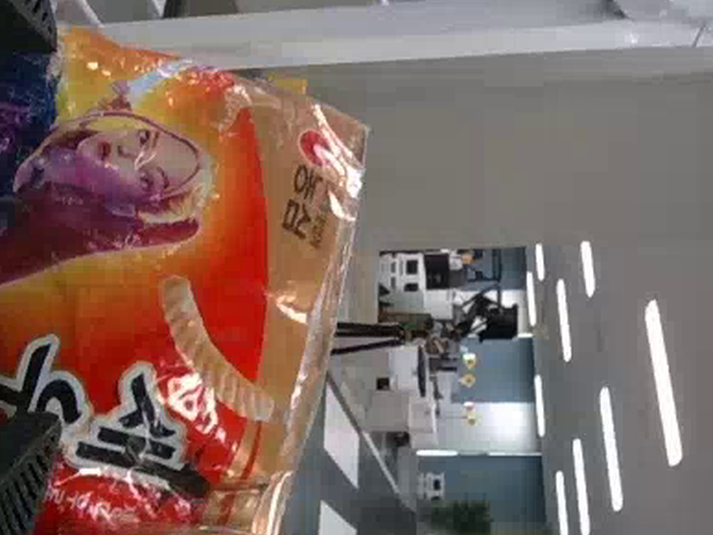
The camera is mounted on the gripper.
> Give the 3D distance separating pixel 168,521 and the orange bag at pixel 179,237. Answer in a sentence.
Measured in 3D, the distance from pixel 168,521 to the orange bag at pixel 179,237 is 7.7 cm.
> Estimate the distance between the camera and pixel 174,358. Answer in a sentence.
As far as I can tell, pixel 174,358 is 19.8 cm from the camera.
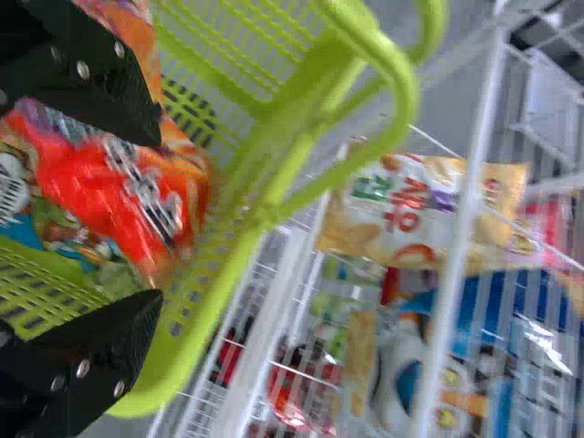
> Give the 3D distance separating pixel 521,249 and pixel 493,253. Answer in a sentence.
Measured in 3D, the distance from pixel 521,249 to pixel 493,253 is 7.6 cm.
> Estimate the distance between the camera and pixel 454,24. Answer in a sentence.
As far as I can tell, pixel 454,24 is 185.5 cm from the camera.
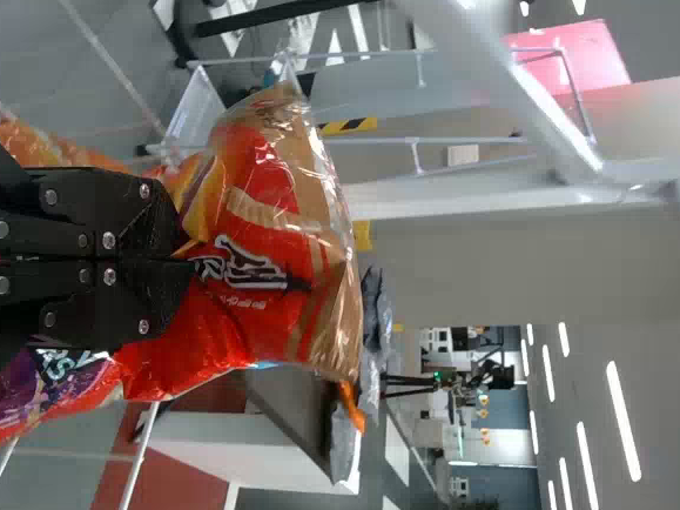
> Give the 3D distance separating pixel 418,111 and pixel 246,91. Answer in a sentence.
Measured in 3D, the distance from pixel 418,111 to pixel 246,91 is 103.3 cm.
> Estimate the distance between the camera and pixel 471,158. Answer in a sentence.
As far as I can tell, pixel 471,158 is 188.7 cm from the camera.
